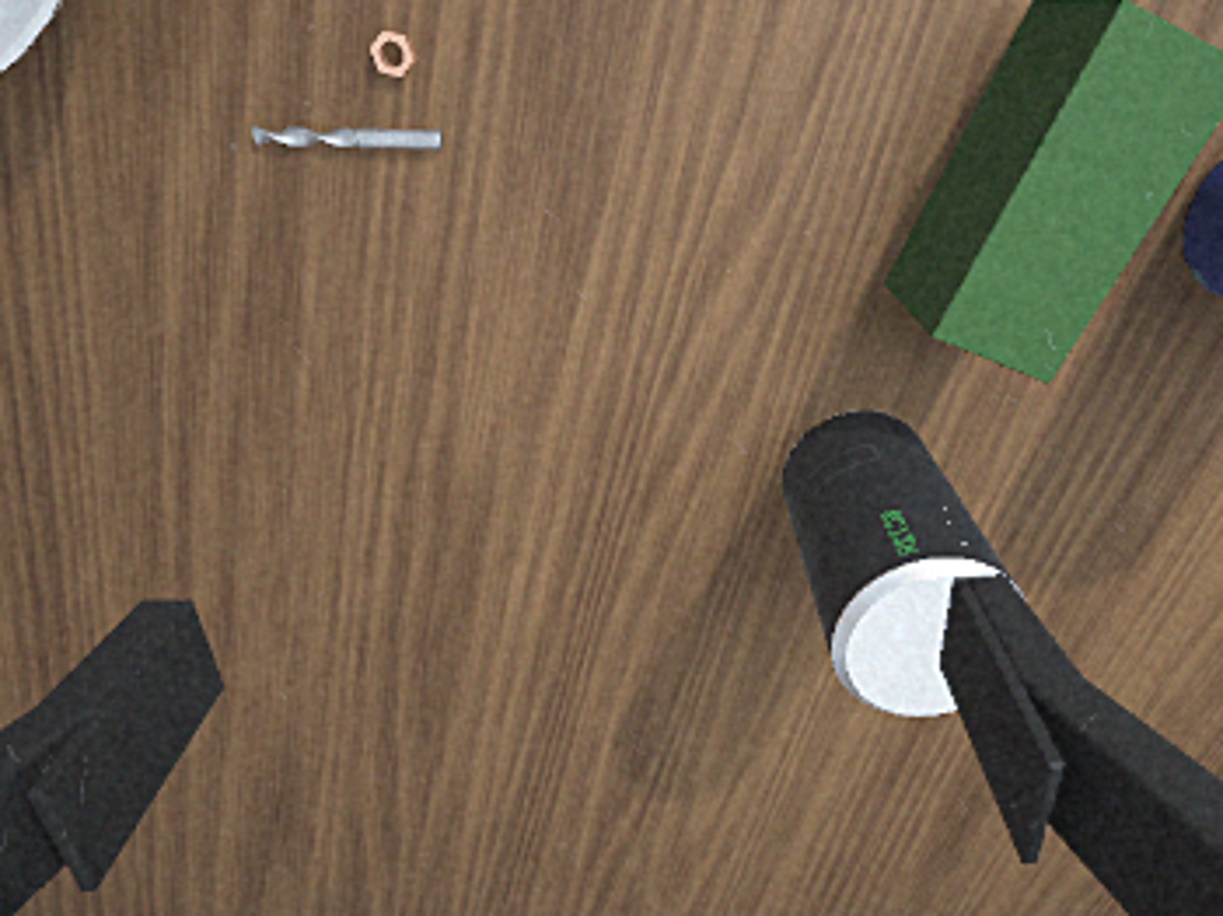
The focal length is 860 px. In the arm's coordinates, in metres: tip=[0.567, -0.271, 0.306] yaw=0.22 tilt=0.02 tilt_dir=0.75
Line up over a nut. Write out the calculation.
Nut: at (386, 64)
Spot straight below the gripper: (617, 230)
Error right in the picture ≈ -0.077 m
Error up in the picture ≈ 0.060 m
Picture right, in the arm's axes = (cos(yaw), sin(yaw)) = (cos(0.22), sin(0.22)) = (0.976, 0.218)
Picture up, in the arm's axes = (-sin(yaw), cos(yaw)) = (-0.218, 0.976)
Move = error right × picture right + error up × picture up = -0.077 × (0.976, 0.218) + 0.060 × (-0.218, 0.976) = (-0.088, 0.042) m
Target = tip + move = (0.567, -0.271) + (-0.088, 0.042) = (0.479, -0.229) m
Length of the move = √((-0.088)² + 0.042²) = 0.098 m
Already lined up (within 0.02 m)? 0.098 ≥ 0.02, so no
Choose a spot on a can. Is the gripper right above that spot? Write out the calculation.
Can: at (882, 554)
Spot straight below the gripper: (617, 230)
Error right in the picture ≈ 0.084 m
Error up in the picture ≈ -0.083 m
Picture right, in the arm's axes = (cos(yaw), sin(yaw)) = (cos(0.22), sin(0.22)) = (0.976, 0.218)
Picture up, in the arm's axes = (-sin(yaw), cos(yaw)) = (-0.218, 0.976)
Move = error right × picture right + error up × picture up = 0.084 × (0.976, 0.218) + (-0.083) × (-0.218, 0.976) = (0.100, -0.063) m
Target = tip + move = (0.567, -0.271) + (0.100, -0.063) = (0.667, -0.334) m
Length of the move = √(0.100² + (-0.063)²) = 0.118 m
Lined up (within 0.02 m)? 0.118 ≥ 0.02, so no
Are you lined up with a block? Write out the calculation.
Block: at (1060, 180)
Spot straight below the gripper: (617, 230)
Error right in the picture ≈ 0.141 m
Error up in the picture ≈ 0.024 m
Picture right, in the arm's axes = (cos(yaw), sin(yaw)) = (cos(0.22), sin(0.22)) = (0.976, 0.218)
Picture up, in the arm's axes = (-sin(yaw), cos(yaw)) = (-0.218, 0.976)
Move = error right × picture right + error up × picture up = 0.141 × (0.976, 0.218) + 0.024 × (-0.218, 0.976) = (0.132, 0.054) m
Target = tip + move = (0.567, -0.271) + (0.132, 0.054) = (0.699, -0.217) m
Length of the move = √(0.132² + 0.054²) = 0.143 m
Lined up (within 0.02 m)? 0.143 ≥ 0.02, so no
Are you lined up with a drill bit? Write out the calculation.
Drill bit: at (354, 138)
Spot straight below the gripper: (617, 230)
Error right in the picture ≈ -0.093 m
Error up in the picture ≈ 0.037 m
Picture right, in the arm's axes = (cos(yaw), sin(yaw)) = (cos(0.22), sin(0.22)) = (0.976, 0.218)
Picture up, in the arm's axes = (-sin(yaw), cos(yaw)) = (-0.218, 0.976)
Move = error right × picture right + error up × picture up = -0.093 × (0.976, 0.218) + 0.037 × (-0.218, 0.976) = (-0.099, 0.016) m
Target = tip + move = (0.567, -0.271) + (-0.099, 0.016) = (0.468, -0.255) m
Length of the move = √((-0.099)² + 0.016²) = 0.100 m
Lined up (within 0.02 m)? 0.100 ≥ 0.02, so no
